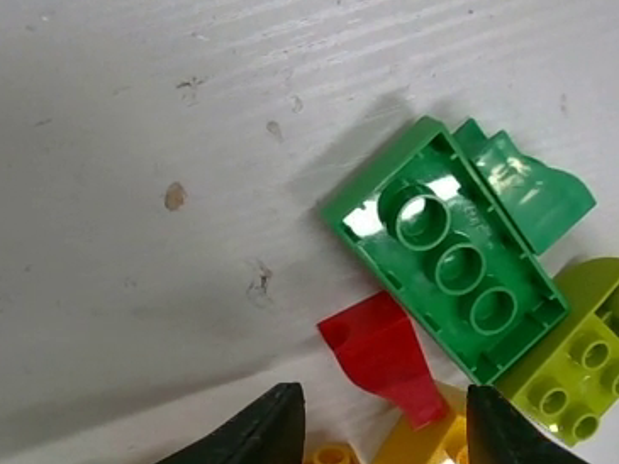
Lengthwise, the small red lego located at [373, 342] comes in at around 1.4 inches.
From the image, the width of the small red lego located at [373, 342] is estimated at 0.7 inches.
Side to side, the width of the green lego located at [419, 215] is about 1.2 inches.
